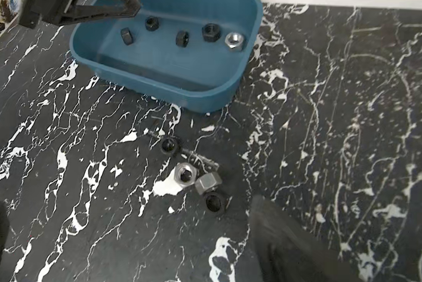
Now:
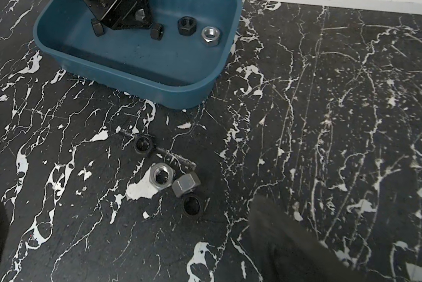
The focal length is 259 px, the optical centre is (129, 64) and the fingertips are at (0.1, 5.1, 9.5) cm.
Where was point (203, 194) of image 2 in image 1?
[225, 193]
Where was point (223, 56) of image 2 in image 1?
[243, 61]
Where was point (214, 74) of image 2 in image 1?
[234, 79]
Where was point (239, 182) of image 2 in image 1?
[261, 183]
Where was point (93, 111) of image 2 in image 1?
[123, 114]
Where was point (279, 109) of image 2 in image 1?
[304, 112]
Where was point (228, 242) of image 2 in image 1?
[249, 239]
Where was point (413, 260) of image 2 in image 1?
out of view
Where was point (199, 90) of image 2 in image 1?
[220, 95]
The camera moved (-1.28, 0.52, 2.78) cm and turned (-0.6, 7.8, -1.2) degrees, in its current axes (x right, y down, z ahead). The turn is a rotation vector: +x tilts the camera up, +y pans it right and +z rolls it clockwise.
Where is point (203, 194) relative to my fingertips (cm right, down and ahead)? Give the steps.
In image 1: (225, 193)
Lens distortion: small
Without the rotation = (225, 193) rotated by (0.6, -7.8, 1.2) degrees = (184, 186)
Shift in x = 184 - 203 = -19 px
Pixels from centre = 184 - 129 = 55 px
Depth = (focal length × move right - pixels from centre × move ahead) / shift = (259 × (-1.28) - 55 × 2.78) / (-19) = (-331.52 - 152.9) / (-19) = -484.42 / (-19) = 25.5 cm
Right of the camera ≈ 7.3 cm
Down from the camera ≈ 11.9 cm
From the fingertips = (right, down, depth) - fingertips = (7.3, 11.9, 25.5) - (0.1, 5.1, 9.5) = (7.2, 6.8, 16.0) cm
Between the fingers? no
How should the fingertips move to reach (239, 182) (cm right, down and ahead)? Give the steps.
In image 1: (261, 183)
Lens distortion: small
Without the rotation = (261, 183) rotated by (0.6, -7.8, 1.2) degrees = (216, 175)
Shift in x = 216 - 239 = -23 px
Pixels from centre = 216 - 129 = 87 px
Depth = (focal length × move right - pixels from centre × move ahead) / shift = (259 × (-1.28) - 87 × 2.78) / (-23) = (-331.52 - 241.86) / (-23) = -573.38 / (-23) = 24.9 cm
Right of the camera ≈ 10.6 cm
Down from the camera ≈ 10.6 cm
From the fingertips = (right, down, depth) - fingertips = (10.6, 10.6, 24.9) - (0.1, 5.1, 9.5) = (10.5, 5.5, 15.4) cm
Between the fingers? no
